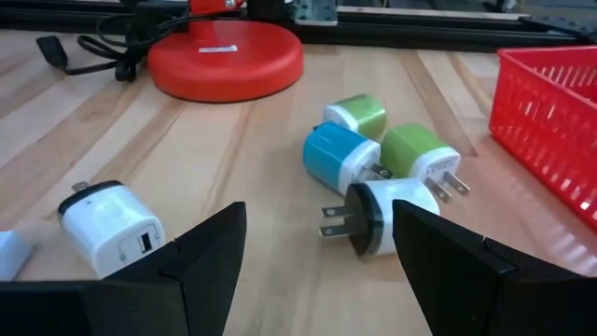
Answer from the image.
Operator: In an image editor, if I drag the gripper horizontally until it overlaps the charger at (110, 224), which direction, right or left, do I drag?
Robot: left
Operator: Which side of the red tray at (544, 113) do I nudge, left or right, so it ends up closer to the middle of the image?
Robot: right
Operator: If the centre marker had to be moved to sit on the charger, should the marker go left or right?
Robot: left
